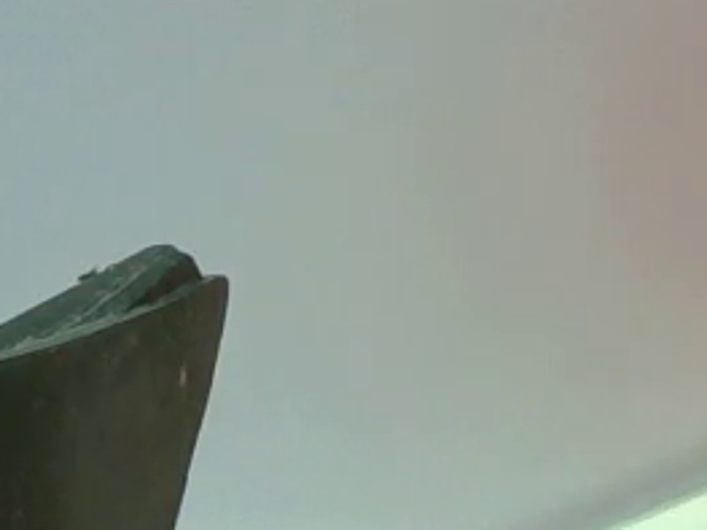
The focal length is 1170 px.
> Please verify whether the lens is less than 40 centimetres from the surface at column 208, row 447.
no
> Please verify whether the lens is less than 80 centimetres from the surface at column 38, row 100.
yes
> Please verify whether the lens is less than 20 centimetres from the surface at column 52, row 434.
yes
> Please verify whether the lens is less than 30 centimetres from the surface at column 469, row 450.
no
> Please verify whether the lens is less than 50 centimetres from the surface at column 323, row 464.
no
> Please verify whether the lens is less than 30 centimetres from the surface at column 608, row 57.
no
